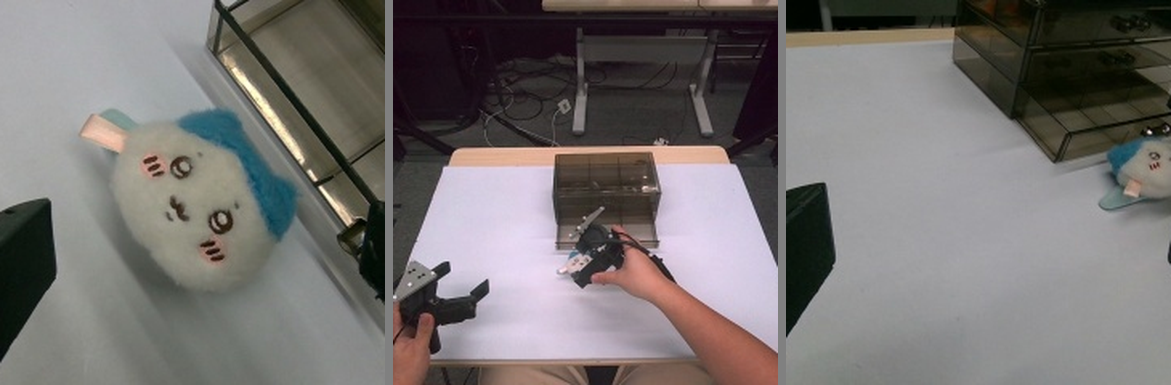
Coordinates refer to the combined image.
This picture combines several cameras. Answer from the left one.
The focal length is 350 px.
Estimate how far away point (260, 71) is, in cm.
15.6
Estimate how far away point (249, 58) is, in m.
0.157
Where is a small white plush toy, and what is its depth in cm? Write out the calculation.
Location: (201, 206)
Edge pixels: (141, 123), (260, 267)
Apparent size = √((260 - 141)² + (267 - 123)²) = 187 px
Real size ≈ 6.3 cm
Depth = focal length × real size / apparent size = 350 × 6.3 / 187 = 11.8 cm
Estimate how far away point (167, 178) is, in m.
0.111
